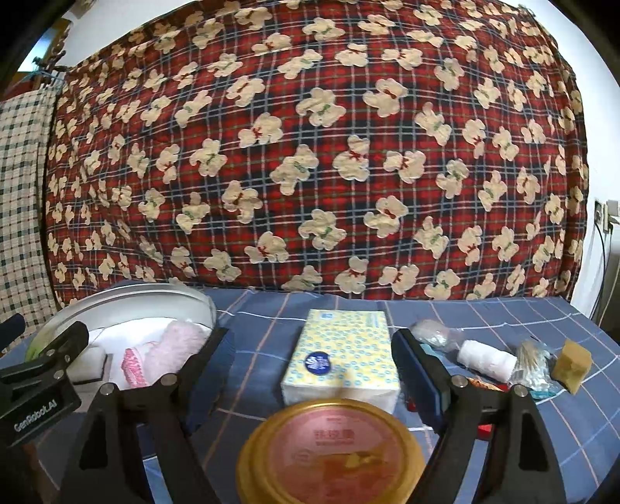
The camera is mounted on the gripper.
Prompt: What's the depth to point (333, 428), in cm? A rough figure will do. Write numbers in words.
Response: twelve centimetres

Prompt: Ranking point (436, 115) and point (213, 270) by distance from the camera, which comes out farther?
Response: point (213, 270)

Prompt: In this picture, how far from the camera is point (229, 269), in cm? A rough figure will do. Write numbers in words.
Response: forty-four centimetres

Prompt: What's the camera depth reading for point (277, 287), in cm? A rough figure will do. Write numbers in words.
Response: forty-five centimetres

